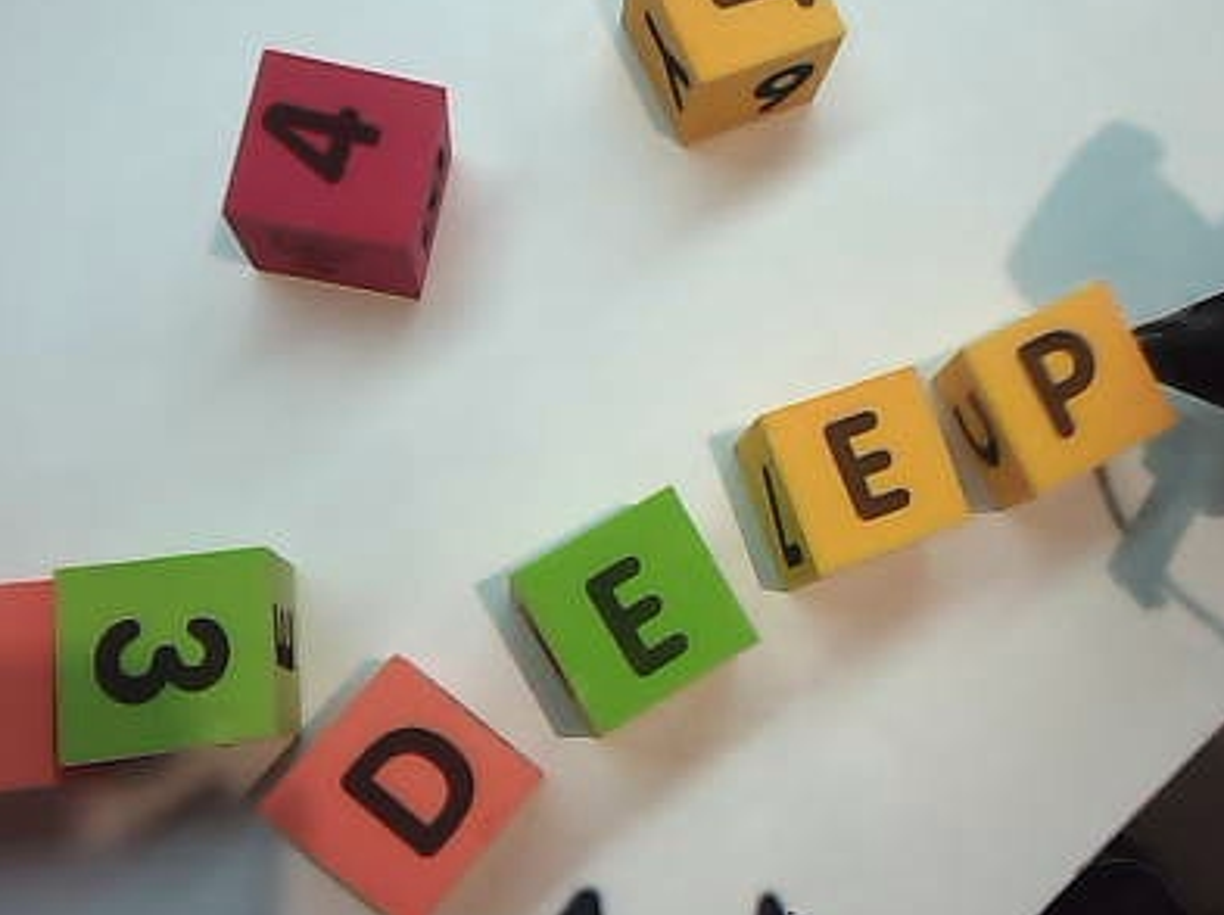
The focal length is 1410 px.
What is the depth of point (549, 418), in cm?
44.3
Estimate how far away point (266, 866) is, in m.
0.397
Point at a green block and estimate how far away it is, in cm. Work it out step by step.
Position in the image: (633, 611)
Edges: (551, 658), (716, 562)
Apparent size = √((716 - 551)² + (658 - 562)²) = 191 px
Real size ≈ 5.1 cm
Depth = focal length · real size / apparent size = 1410 · 5.1 / 191 = 37.6 cm
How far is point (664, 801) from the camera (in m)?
0.423
